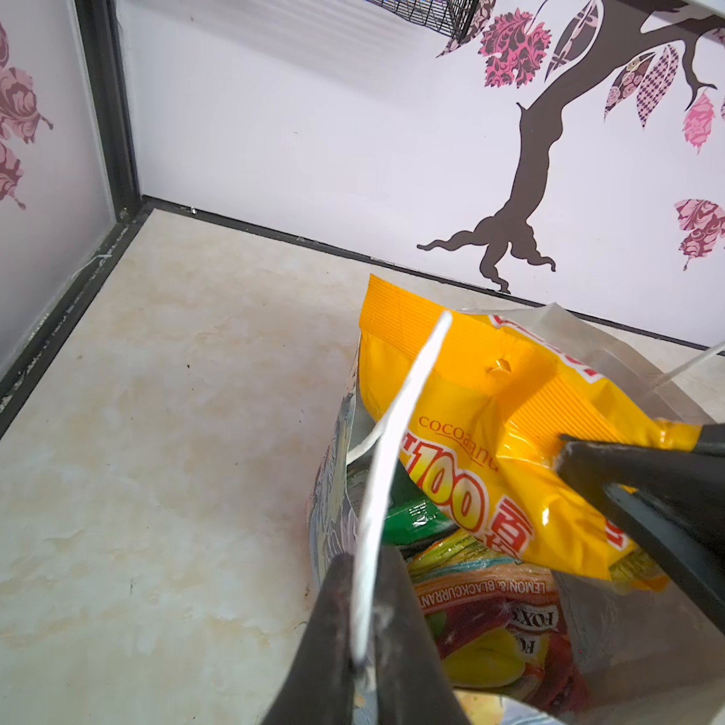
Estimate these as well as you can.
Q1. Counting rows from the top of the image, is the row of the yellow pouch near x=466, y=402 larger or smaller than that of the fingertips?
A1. Smaller.

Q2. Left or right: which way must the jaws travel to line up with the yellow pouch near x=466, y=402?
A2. Right.

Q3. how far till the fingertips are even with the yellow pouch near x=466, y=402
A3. 0.072 meters.

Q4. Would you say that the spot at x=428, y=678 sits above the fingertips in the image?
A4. No.

